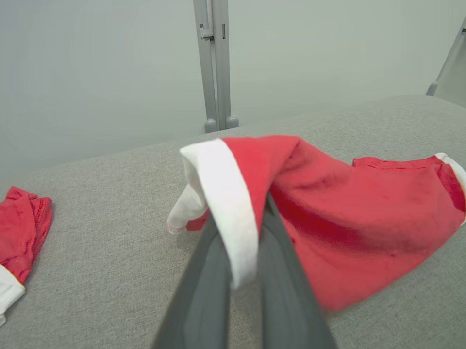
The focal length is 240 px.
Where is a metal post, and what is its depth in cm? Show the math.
Location: (220, 63)
Opposite edges: (200, 66), (229, 63)
Size in the image = √((229 - 200)² + (66 - 63)²) = 29 px
Real size ≈ 7.8 cm
Depth = focal length × real size / size in the image = 240 × 7.8 / 29 = 64.6 cm
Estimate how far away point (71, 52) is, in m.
0.519
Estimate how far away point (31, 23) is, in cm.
46.6
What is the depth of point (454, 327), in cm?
19.4
